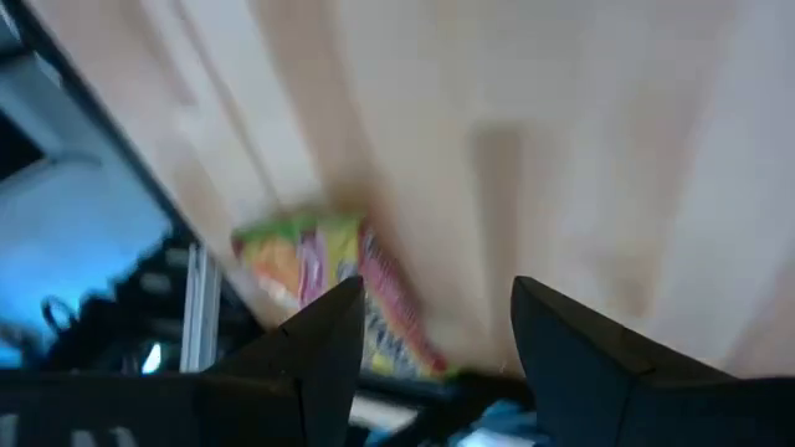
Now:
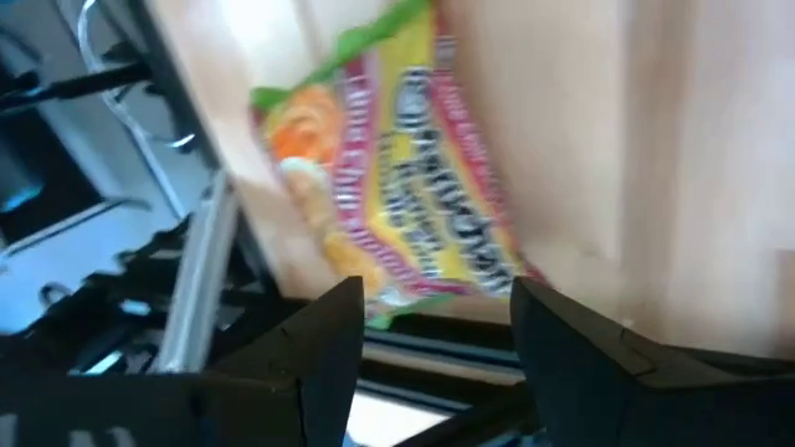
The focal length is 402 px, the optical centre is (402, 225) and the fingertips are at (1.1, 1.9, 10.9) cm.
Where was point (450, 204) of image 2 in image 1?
[377, 324]
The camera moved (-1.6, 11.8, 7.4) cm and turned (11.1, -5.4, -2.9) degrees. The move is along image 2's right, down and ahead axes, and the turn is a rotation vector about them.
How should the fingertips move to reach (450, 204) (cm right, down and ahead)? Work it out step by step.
Same point in image 1: (377, 324)
Lens distortion: small
Without the rotation = (377, 324) rotated by (-11.1, 5.4, 2.9) degrees = (407, 411)
Disparity in y = 411 - 204 = 207 px
Pixels from centre = 411 - 225 = 186 px
Depth = (focal length * move down - pixels from centre * move ahead) / disparity = (402 * 11.8 - 186 * 7.4) / 207 = (4743.6 - 1376.4) / 207 = 3367.2 / 207 = 16.3 cm
Right of the camera = (x - centre x) * depth / focal length = (450 - 402) * 16.3 / 402 = 1.9 cm
Down from the camera = (y - centre y) * depth / focal length = (204 - 225) * 16.3 / 402 = -0.9 cm
Offset = (right, down, depth) - fingertips = (1.9, -0.9, 16.3) - (1.1, 1.9, 10.9) = (0.8, -2.8, 5.4) cm
Between the fingers? no
